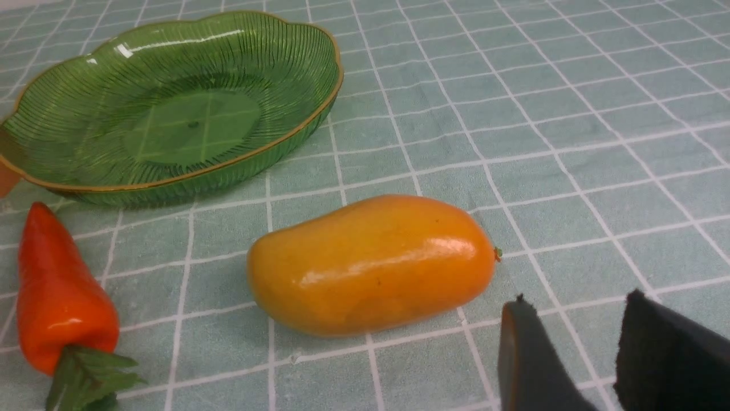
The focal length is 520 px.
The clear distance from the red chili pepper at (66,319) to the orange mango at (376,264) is 6.0 cm.
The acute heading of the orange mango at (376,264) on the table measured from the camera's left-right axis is 10 degrees.
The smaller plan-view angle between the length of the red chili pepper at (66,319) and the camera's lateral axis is 59 degrees.
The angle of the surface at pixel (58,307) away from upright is 78 degrees.
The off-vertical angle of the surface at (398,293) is 21 degrees.
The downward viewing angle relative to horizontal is 41 degrees.
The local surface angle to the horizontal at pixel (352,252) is 18 degrees.
